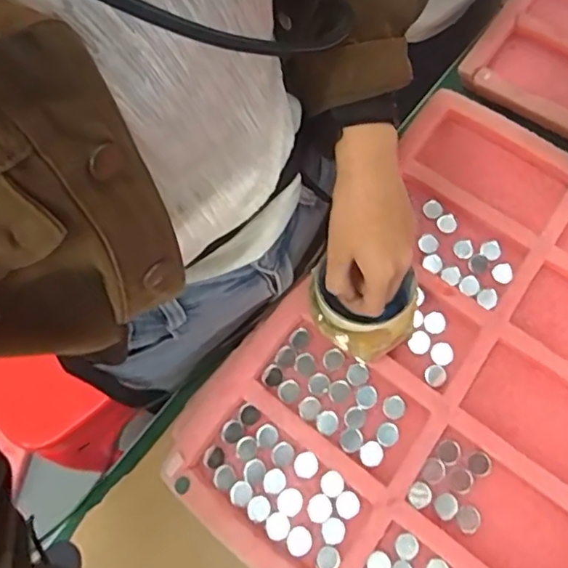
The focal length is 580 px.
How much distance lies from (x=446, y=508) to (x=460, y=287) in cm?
17.4

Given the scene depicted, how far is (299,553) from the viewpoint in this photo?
48.0cm

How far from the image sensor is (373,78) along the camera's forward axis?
0.36 metres

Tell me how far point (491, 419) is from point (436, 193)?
0.660 ft

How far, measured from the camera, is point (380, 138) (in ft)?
1.24

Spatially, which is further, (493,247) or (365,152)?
(493,247)

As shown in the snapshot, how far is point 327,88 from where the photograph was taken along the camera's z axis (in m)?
0.35

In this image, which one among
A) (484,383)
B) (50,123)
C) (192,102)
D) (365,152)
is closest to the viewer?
(50,123)

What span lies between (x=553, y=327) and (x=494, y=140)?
183 millimetres

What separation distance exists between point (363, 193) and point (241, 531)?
0.910 ft

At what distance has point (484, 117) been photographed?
0.52m

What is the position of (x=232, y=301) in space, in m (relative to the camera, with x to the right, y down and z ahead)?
(-0.036, 0.010, 0.461)

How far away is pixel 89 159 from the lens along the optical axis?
0.741ft

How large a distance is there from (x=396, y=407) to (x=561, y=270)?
0.18m

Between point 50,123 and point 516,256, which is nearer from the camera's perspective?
point 50,123

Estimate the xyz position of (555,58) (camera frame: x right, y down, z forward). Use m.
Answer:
(0.293, -0.244, 0.559)

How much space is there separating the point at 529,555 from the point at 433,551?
0.07m

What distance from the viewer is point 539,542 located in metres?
0.45

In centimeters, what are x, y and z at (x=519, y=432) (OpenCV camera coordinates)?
(19.5, 12.0, 47.0)

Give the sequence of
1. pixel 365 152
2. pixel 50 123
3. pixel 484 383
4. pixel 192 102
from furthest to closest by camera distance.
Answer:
pixel 484 383 > pixel 365 152 > pixel 192 102 > pixel 50 123

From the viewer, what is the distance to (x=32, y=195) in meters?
0.21

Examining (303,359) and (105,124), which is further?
(303,359)

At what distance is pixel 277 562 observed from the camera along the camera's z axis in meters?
0.47
